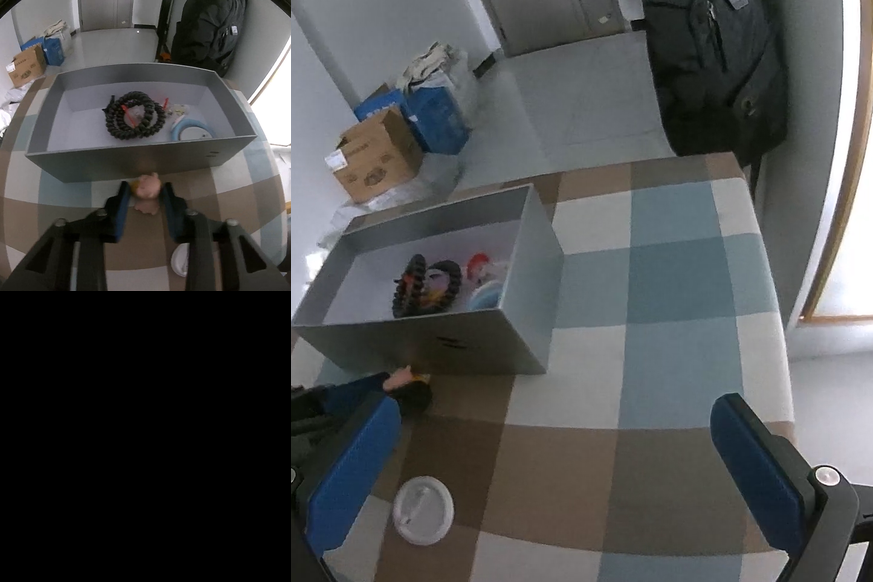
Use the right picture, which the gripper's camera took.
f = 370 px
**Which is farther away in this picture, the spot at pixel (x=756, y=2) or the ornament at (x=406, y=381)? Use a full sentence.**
As for the spot at pixel (x=756, y=2) and the ornament at (x=406, y=381), the farther away is the spot at pixel (x=756, y=2).

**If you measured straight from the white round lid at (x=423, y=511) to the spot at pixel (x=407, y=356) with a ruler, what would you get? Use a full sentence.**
Measured in 3D, the distance from the white round lid at (x=423, y=511) to the spot at pixel (x=407, y=356) is 9.5 centimeters.

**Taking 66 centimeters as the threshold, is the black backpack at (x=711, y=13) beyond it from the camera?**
no

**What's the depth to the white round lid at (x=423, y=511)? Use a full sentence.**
The distance between the lens and the white round lid at (x=423, y=511) is 16.5 centimeters.

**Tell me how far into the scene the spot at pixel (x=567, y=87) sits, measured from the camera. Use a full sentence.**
The camera is separated from the spot at pixel (x=567, y=87) by 151.1 centimeters.

